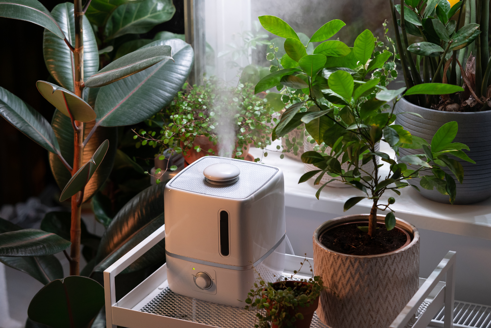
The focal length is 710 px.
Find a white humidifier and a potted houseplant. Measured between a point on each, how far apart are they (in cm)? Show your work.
White humidifier: pixel (224, 228), depth: about 135.2 cm
Potted houseplant: pixel (211, 122), depth: about 174.7 cm
Gap in the image plane: about 23.1 cm
Depth gap = 174.7 - 135.2 = 39.5 cm
Distance = sqrt(gap in the image plane^2 + depth gap^2) = sqrt(23.1^2 + 39.5^2) = 45.8 cm
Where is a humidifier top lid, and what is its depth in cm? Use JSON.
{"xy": [225, 171], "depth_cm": 139.8}
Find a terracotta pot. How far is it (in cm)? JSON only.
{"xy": [205, 149], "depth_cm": 177.0}
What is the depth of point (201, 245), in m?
1.37
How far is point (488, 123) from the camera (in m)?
1.47
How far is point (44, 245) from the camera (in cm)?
158.0
